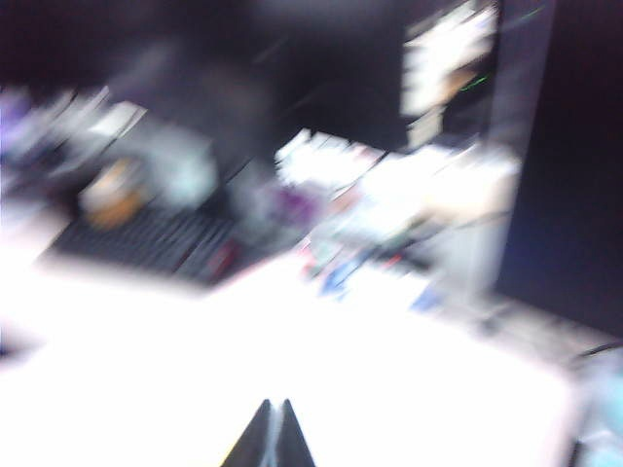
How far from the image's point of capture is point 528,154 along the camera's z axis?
15.26 inches

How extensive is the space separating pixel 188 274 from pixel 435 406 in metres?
0.457

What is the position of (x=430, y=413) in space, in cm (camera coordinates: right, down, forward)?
(14.4, 22.9, 56.2)

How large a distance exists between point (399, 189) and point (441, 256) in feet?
0.683

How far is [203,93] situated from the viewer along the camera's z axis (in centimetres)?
72.7

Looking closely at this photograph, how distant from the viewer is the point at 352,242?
83.9 centimetres

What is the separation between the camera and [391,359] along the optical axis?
64.1 centimetres

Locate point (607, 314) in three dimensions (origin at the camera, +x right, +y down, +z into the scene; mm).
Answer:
(265, 75, 405)

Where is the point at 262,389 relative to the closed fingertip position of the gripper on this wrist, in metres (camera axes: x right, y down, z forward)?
(-0.064, 0.173, 0.497)

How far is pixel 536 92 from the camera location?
36.5 centimetres

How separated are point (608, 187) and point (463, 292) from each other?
1.198 feet

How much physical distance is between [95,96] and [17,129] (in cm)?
33.3

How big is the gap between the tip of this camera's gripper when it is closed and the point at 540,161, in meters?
0.365

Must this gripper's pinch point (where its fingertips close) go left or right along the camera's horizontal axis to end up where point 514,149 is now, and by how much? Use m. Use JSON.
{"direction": "right", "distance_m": 0.183}

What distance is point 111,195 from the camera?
0.902 m

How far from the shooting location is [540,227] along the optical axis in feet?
1.336

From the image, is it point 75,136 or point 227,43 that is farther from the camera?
point 75,136

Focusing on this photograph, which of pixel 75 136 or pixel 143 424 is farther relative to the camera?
pixel 75 136

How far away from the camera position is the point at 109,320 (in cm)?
71.3

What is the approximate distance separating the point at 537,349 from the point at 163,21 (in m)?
0.738

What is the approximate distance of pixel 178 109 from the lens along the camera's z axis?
769 mm

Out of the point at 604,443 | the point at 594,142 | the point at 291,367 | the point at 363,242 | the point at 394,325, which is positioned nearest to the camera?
the point at 594,142

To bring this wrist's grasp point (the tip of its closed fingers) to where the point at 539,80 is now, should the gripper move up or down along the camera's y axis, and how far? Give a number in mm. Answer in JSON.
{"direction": "up", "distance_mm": 160}

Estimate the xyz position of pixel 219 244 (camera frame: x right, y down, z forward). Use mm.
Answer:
(-186, 24, 841)

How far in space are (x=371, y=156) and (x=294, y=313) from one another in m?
0.304

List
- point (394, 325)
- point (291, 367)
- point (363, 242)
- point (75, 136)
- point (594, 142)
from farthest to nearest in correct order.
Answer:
point (75, 136)
point (363, 242)
point (394, 325)
point (291, 367)
point (594, 142)
